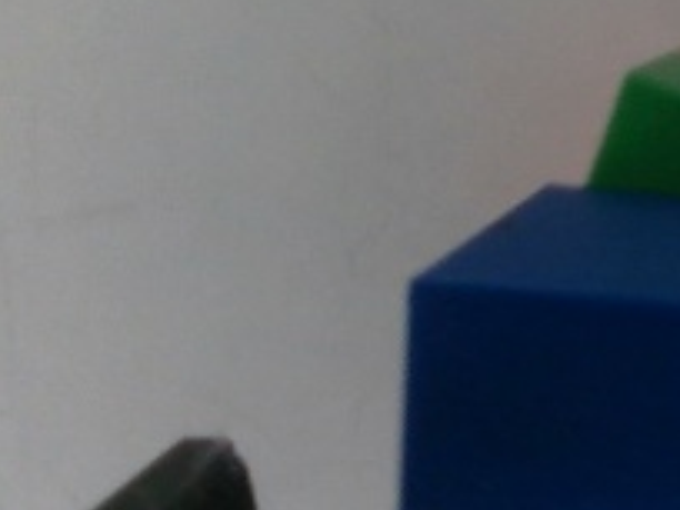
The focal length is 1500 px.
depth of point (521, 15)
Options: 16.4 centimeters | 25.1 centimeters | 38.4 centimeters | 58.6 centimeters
25.1 centimeters
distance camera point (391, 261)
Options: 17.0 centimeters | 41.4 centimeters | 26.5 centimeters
26.5 centimeters
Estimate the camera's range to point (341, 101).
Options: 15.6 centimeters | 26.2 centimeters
26.2 centimeters
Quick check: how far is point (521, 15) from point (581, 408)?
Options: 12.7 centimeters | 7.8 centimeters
12.7 centimeters
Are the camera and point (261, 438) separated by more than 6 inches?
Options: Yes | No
Yes
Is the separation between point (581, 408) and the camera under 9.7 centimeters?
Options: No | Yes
No
